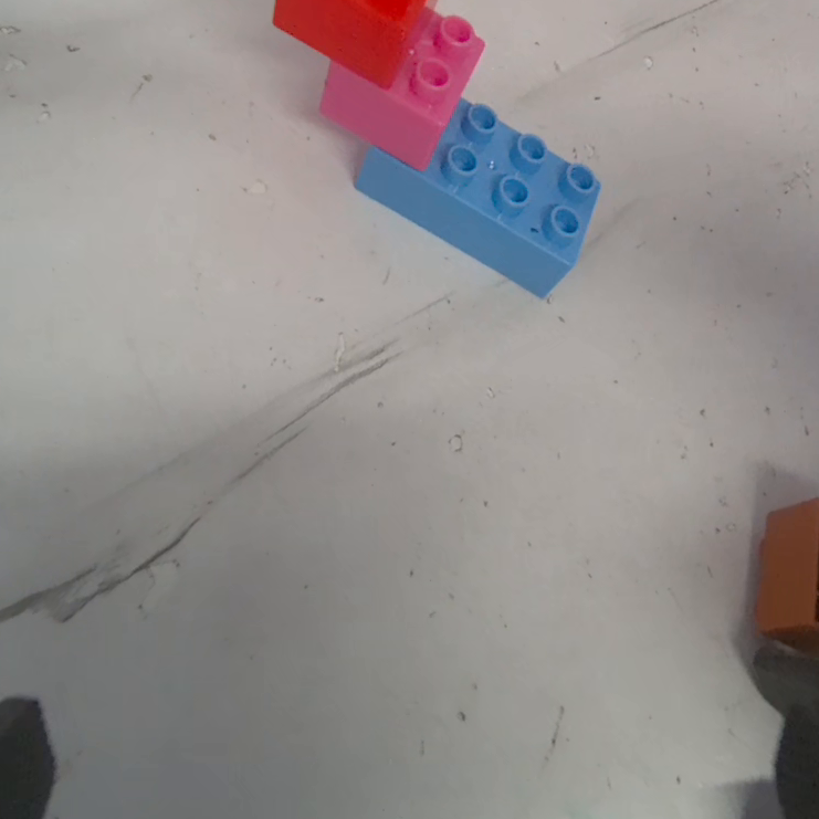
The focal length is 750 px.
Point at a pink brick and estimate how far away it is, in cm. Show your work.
Location: (400, 116)
Edge pixels: (366, 141), (431, 10)
Size in the image = sqrt((431 - 366)^2 + (141 - 10)^2) = 146 px
Physical size ≈ 3.5 cm
Distance = focal length * physical size / size in the image = 750 * 3.5 / 146 = 18.0 cm
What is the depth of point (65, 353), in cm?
17.1
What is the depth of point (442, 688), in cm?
16.8
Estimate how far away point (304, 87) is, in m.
0.222
